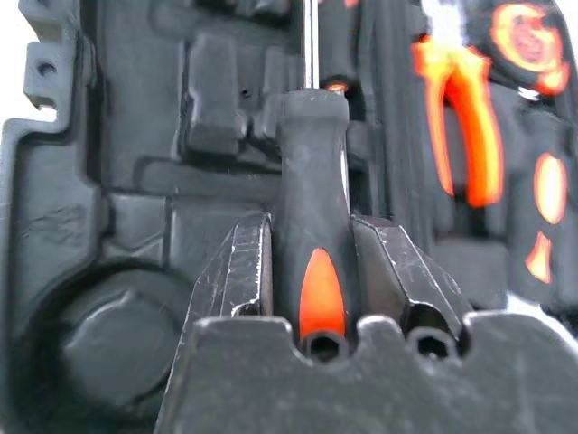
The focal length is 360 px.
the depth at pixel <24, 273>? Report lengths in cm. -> In camera coordinates, pixel <24, 273> has a depth of 10.7 cm.
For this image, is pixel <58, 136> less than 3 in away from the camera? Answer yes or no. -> No
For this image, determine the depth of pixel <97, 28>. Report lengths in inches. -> Pixel <97, 28> sits 5.4 in from the camera.
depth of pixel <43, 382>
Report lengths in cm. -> The estimated depth of pixel <43, 382> from the camera is 10.6 cm.
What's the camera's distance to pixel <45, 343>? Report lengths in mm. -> Pixel <45, 343> is at a depth of 108 mm.
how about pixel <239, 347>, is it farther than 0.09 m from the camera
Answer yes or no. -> No
